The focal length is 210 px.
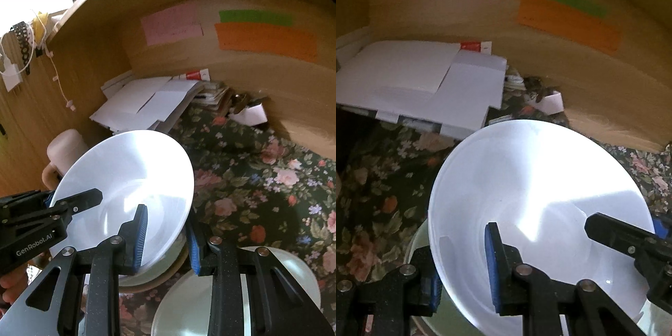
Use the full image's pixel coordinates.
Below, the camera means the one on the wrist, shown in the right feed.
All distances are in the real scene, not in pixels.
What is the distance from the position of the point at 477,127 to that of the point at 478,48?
226 millimetres

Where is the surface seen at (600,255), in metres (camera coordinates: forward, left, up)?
(0.137, -0.075, -0.063)

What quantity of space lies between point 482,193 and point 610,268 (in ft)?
0.363

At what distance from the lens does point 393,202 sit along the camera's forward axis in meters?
0.233

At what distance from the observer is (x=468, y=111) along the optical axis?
0.619ft

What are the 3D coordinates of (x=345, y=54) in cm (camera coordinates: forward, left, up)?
(20.3, 21.5, 16.8)

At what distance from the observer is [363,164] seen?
0.236 meters

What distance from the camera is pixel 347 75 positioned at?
7.45 inches

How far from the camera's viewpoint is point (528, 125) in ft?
0.483

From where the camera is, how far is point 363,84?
184mm

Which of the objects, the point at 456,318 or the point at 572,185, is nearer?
the point at 456,318

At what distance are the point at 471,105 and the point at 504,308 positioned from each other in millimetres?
173

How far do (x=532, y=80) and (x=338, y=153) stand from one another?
33.5 cm

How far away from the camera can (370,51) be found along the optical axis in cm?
22.4

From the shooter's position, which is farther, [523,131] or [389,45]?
[389,45]

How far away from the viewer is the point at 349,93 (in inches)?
6.85

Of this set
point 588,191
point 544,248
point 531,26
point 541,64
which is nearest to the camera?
point 544,248
